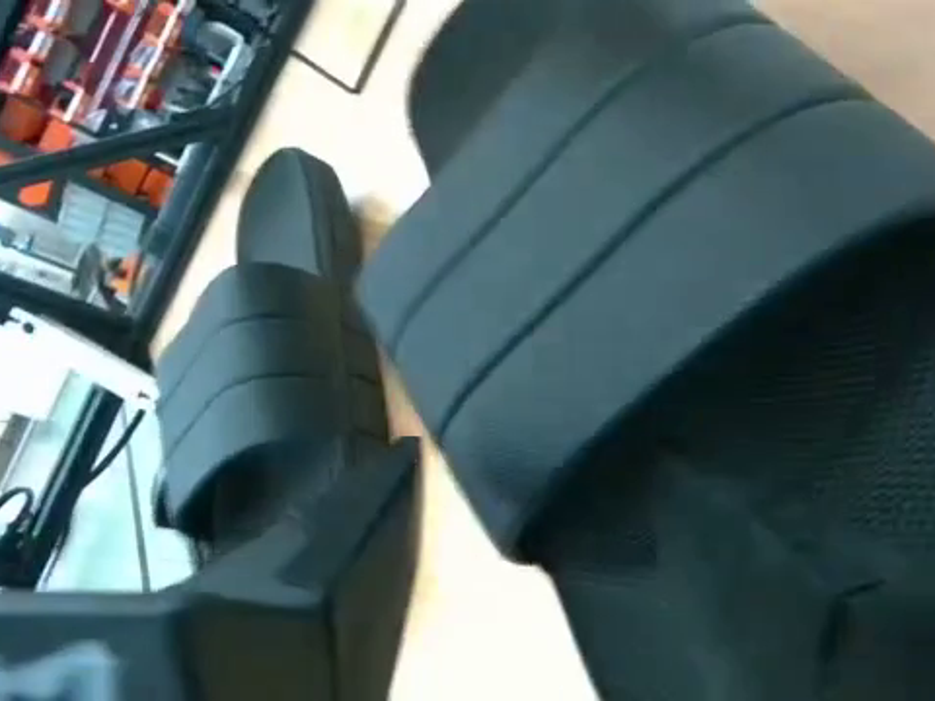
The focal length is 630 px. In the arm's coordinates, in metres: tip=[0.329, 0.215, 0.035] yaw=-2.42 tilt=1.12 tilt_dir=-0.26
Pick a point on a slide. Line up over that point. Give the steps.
Slide: at (704, 293)
Spot straight below the gripper: (533, 461)
Gap right in the picture: about 0.034 m
Gap up in the picture: about 0.019 m
Picture right, in the arm's axes = (cos(yaw), sin(yaw)) = (cos(-2.42), sin(-2.42)) = (-0.751, -0.661)
Picture up, in the arm's axes = (-sin(yaw), cos(yaw)) = (0.661, -0.751)
Move = gap right * picture right + gap up * picture up = 0.034 * (-0.751, -0.661) + 0.019 * (0.661, -0.751) = (-0.013, -0.037) m
New position = tip + move = (0.329, 0.215) + (-0.013, -0.037) = (0.316, 0.178) m
Length of the move = sqrt((-0.013)^2 + (-0.037)^2) = 0.039 m
Lined up already (within 0.02 m)? 0.039 >= 0.02, so no
